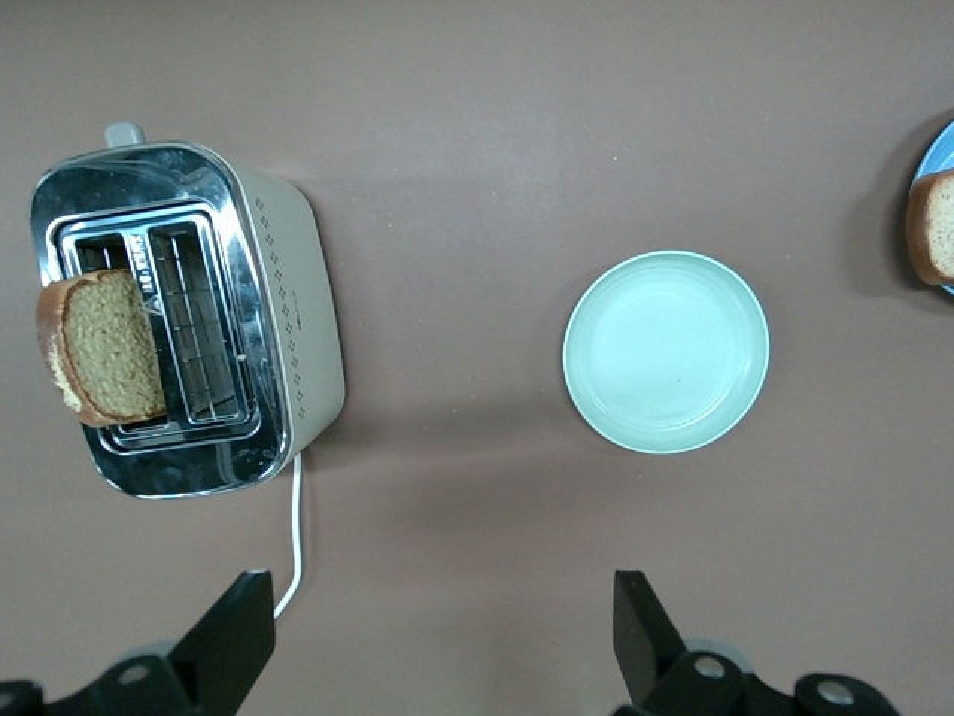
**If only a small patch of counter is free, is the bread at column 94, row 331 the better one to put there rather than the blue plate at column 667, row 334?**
Yes.

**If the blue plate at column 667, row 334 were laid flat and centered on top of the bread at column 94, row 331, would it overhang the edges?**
Yes.

